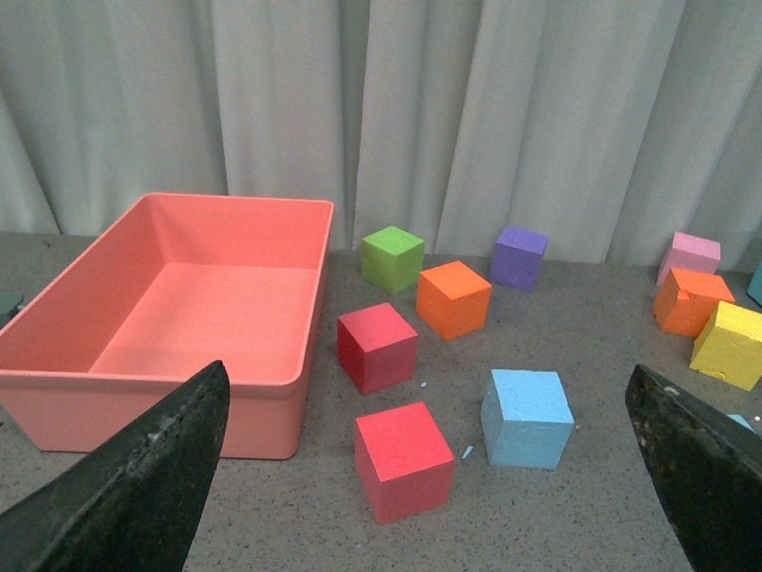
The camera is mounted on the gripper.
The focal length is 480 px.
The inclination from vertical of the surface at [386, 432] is 88 degrees.
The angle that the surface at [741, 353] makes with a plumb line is 1 degree.
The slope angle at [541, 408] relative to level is 0 degrees.
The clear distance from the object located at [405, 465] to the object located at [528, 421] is 0.054 m.
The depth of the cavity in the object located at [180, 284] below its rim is 0.101 m.
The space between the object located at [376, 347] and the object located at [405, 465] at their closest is 0.074 m.
